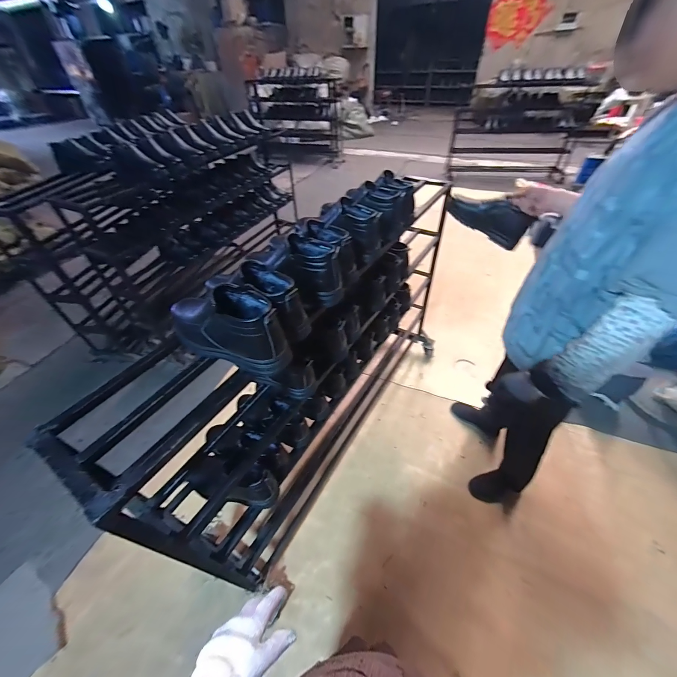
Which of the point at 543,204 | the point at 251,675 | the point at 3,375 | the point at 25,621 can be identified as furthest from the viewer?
the point at 3,375

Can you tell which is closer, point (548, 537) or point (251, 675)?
point (251, 675)

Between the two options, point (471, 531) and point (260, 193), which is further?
point (260, 193)

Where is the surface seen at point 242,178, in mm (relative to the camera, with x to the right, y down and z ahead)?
(-621, -1032, 1945)

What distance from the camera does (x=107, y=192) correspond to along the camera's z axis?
1.408m

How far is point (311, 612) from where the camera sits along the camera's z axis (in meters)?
1.077

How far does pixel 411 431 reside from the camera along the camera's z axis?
61.05 inches

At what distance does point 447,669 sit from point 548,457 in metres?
0.908

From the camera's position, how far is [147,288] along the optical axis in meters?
1.693

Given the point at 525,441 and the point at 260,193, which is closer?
the point at 525,441

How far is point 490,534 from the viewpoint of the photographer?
1.211 m

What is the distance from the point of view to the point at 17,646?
0.979 meters

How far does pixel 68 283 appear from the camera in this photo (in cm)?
137.6

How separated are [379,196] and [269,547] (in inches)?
49.19

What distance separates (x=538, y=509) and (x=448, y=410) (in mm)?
549

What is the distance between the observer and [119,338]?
1.760 metres

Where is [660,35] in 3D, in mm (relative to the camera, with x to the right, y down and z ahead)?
(562, -529, 527)

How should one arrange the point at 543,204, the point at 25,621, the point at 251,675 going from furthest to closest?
1. the point at 25,621
2. the point at 543,204
3. the point at 251,675

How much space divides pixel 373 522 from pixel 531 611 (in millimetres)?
592

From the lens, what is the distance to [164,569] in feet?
3.754

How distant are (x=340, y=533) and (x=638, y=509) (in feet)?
4.041

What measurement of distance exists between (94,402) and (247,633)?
1.465 ft

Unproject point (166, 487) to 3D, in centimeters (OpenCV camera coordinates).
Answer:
(-36.7, 31.6, 64.2)
